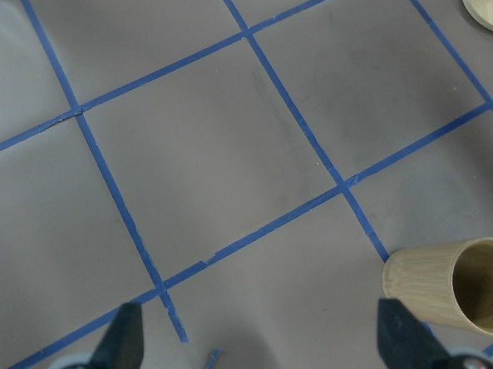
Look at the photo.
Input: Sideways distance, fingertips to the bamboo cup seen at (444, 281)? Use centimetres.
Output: right by 17.1 cm
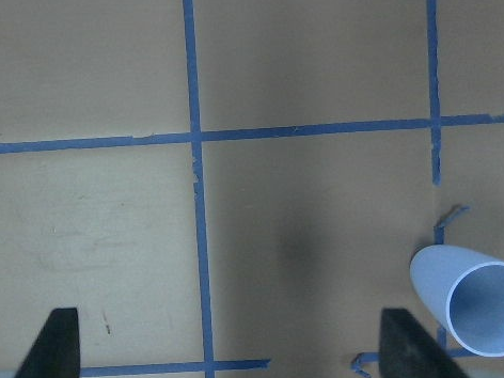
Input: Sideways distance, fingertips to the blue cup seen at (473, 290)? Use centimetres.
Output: right by 26.8 cm
